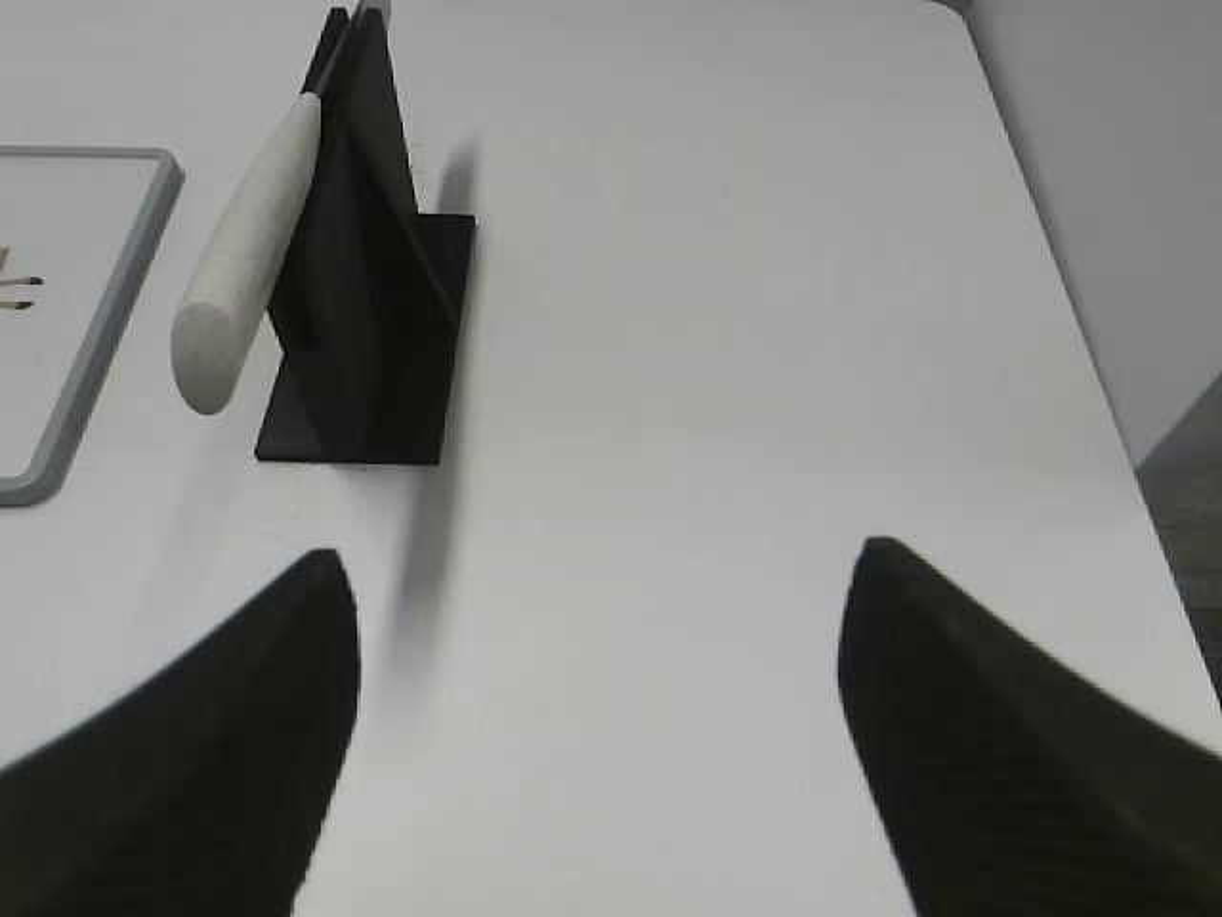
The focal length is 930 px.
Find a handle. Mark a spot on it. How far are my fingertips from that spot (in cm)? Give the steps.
Where the fingertips would meet: at (606, 619), depth ≈ 12.1 cm
Handle: at (226, 297), depth ≈ 26.4 cm
Forward = object depth - fingertip depth = 26.4 - 12.1 = 14.3 cm
Right of the fingertips ≈ -10.8 cm
Down from the fingertips ≈ -6.1 cm
Distance = √(forward² + right² + down²) = √(14.3² + (-10.8)² + (-6.1)²) = 18.9 cm
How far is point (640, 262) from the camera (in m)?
0.48
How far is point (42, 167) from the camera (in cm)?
50.4
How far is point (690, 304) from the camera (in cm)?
46.8
